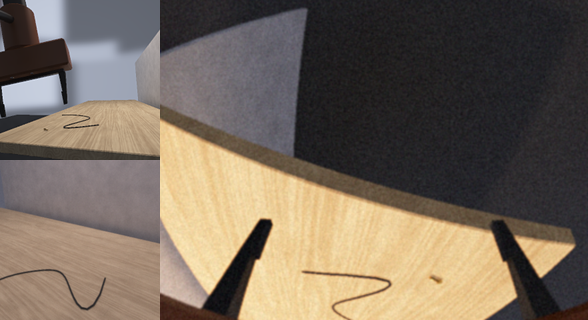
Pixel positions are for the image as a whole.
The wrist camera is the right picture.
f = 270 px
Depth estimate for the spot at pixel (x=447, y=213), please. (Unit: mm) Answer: 271
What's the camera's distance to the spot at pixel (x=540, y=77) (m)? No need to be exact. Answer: 0.90
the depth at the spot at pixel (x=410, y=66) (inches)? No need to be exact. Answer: 39
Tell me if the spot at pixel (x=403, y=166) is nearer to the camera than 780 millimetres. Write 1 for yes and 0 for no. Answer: 0
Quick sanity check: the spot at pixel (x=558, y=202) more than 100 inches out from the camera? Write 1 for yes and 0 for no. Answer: 0
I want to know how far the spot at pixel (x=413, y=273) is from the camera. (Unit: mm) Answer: 330
